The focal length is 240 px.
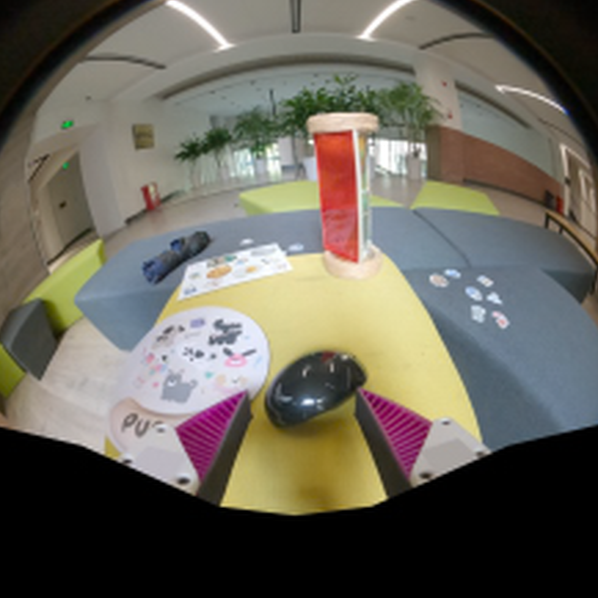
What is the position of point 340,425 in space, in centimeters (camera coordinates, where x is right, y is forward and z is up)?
(3.7, 19.2, -11.3)

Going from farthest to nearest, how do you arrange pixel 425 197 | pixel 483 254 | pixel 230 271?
pixel 425 197 → pixel 483 254 → pixel 230 271

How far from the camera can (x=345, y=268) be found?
373mm

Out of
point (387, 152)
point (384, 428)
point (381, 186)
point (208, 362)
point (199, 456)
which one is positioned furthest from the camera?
point (387, 152)

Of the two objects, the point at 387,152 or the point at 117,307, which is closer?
the point at 117,307

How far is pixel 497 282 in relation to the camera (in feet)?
1.28

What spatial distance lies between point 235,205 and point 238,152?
3346mm

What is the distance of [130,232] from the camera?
3119 millimetres

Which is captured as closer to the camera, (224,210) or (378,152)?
(224,210)

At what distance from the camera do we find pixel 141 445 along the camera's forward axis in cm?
7.2

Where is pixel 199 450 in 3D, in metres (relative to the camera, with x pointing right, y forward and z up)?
(-0.042, 0.081, -0.064)

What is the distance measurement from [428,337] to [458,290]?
0.669 ft

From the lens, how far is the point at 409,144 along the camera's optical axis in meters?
3.49

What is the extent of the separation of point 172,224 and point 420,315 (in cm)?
337.0

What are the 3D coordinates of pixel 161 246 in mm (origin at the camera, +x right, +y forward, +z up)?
(-523, 795, 199)

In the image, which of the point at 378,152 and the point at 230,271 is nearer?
the point at 230,271

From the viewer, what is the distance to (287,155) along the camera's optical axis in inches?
183.62

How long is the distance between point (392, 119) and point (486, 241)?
12.874 ft

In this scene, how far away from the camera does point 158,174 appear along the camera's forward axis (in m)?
4.43

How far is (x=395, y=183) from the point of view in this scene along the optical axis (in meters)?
3.39

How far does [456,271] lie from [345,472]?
463 millimetres

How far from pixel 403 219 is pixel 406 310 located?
55.6cm

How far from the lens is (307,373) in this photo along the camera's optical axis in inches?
8.17
